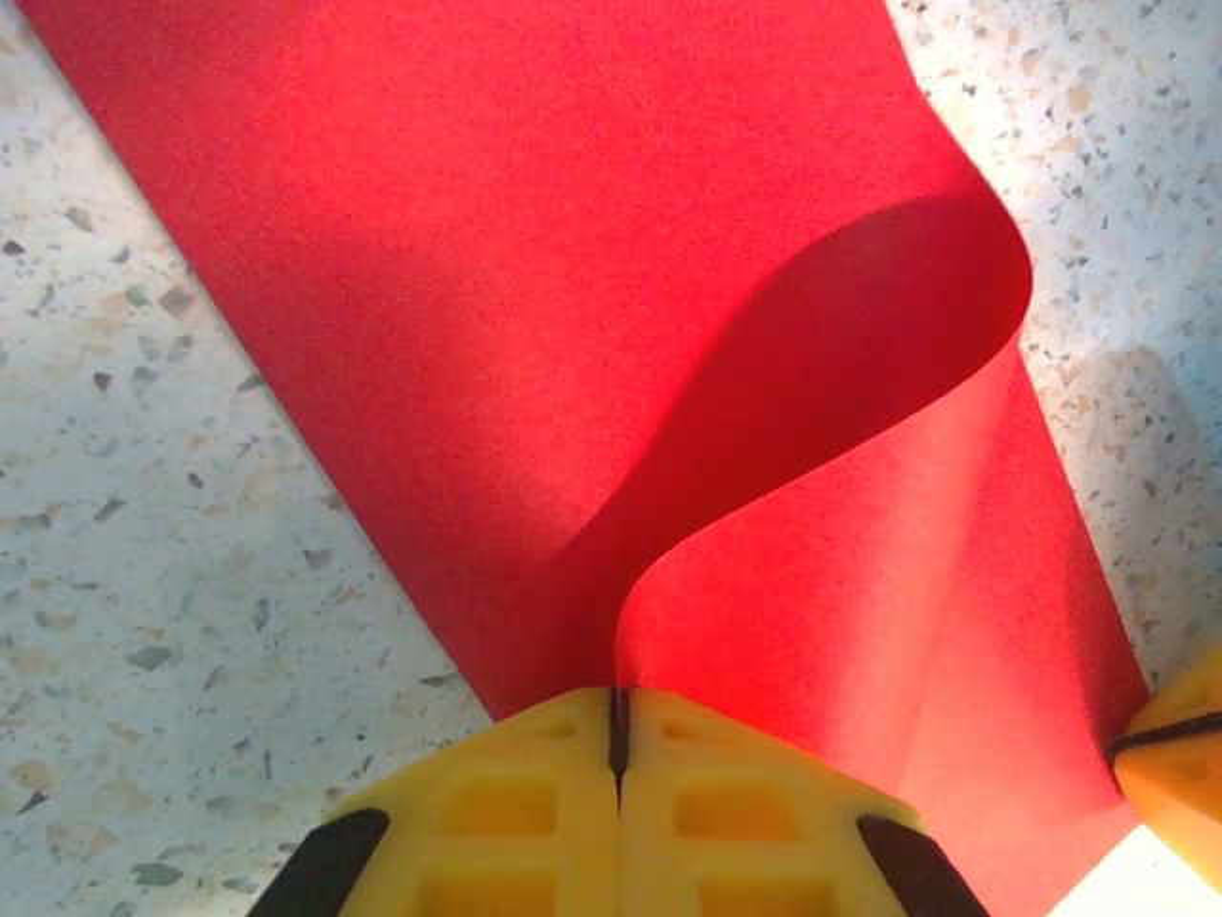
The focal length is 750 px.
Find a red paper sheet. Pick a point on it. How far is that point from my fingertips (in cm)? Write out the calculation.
Where the fingertips would meet: at (621, 730), depth: about 9.3 cm
Red paper sheet: at (631, 300), depth: about 9.5 cm
Forward = object depth - fingertip depth = 9.5 - 9.3 = 0.2 cm
Right of the fingertips: about 0.1 cm
Down from the fingertips: about -5.4 cm
Total distance = sqrt(forward^2 + right^2 + down^2) = sqrt(0.2^2 + 0.1^2 + (-5.4)^2) = 5.4 cm
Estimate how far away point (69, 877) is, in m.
0.09
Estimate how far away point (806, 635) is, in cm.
10.1
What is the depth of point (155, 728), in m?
0.09
